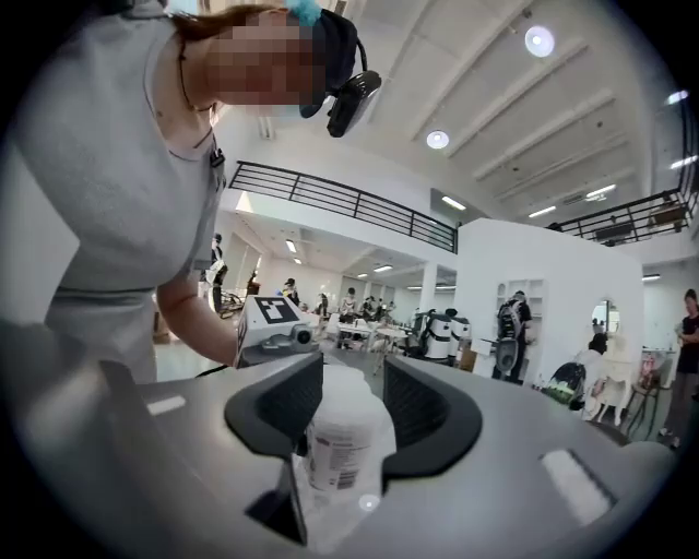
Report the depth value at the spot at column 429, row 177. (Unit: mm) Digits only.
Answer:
4360
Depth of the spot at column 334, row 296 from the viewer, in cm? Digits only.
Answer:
748.8
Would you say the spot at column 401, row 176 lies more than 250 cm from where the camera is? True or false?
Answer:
True.
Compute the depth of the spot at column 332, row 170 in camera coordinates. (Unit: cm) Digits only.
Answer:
365.8
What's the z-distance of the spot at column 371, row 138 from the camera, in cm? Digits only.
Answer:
398.9
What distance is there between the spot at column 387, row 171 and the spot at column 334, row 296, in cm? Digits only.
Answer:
542.1
